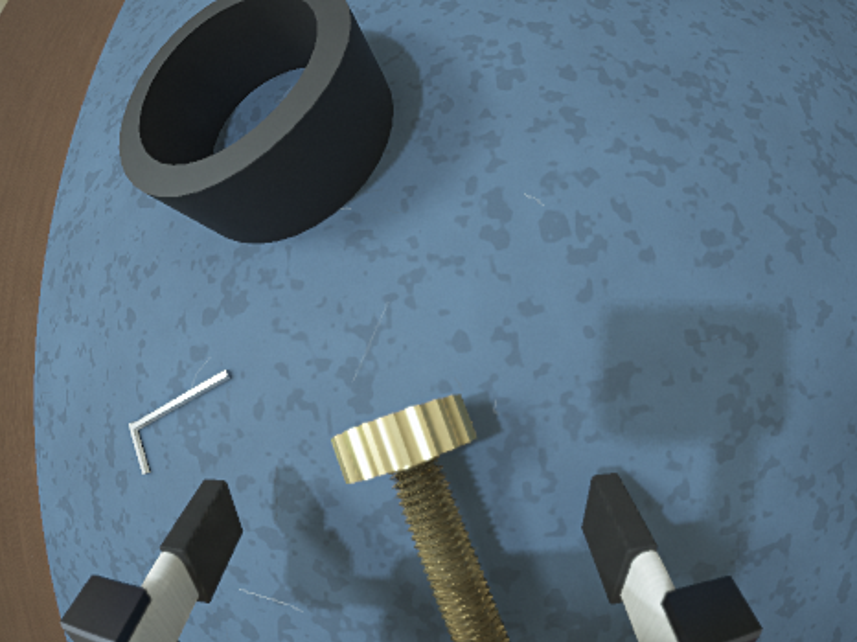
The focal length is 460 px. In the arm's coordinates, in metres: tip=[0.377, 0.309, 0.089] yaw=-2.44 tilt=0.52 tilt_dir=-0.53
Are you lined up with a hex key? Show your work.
Hex key: at (166, 409)
Where the gripper would land: (420, 501)
Offset right in the picture ≈ -0.105 m
Offset up in the picture ≈ 0.030 m
Picture right, in the arm's axes = (cos(yaw), sin(yaw)) = (cos(-2.44), sin(-2.44)) = (-0.764, -0.645)
Picture up, in the arm's axes = (-sin(yaw), cos(yaw)) = (0.645, -0.764)
Move = offset right × picture right + offset up × picture up = -0.105 × (-0.764, -0.645) + 0.030 × (0.645, -0.764) = (0.100, 0.045) m
New position = tip + move = (0.377, 0.309) + (0.100, 0.045) = (0.477, 0.354) m
Distance to move = √(0.100² + 0.045²) = 0.110 m
Lined up (within 0.02 m)? 0.110 ≥ 0.02, so no
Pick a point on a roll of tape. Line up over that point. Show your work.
Roll of tape: at (287, 148)
Where the gripper would land: (420, 501)
Offset right in the picture ≈ -0.026 m
Offset up in the picture ≈ 0.103 m
Picture right, in the arm's axes = (cos(yaw), sin(yaw)) = (cos(-2.44), sin(-2.44)) = (-0.764, -0.645)
Picture up, in the arm's axes = (-sin(yaw), cos(yaw)) = (0.645, -0.764)
Move = offset right × picture right + offset up × picture up = -0.026 × (-0.764, -0.645) + 0.103 × (0.645, -0.764) = (0.086, -0.062) m
New position = tip + move = (0.377, 0.309) + (0.086, -0.062) = (0.463, 0.247) m
Distance to move = √(0.086² + (-0.062)²) = 0.106 m
Already lined up (within 0.02 m)? 0.106 ≥ 0.02, so no
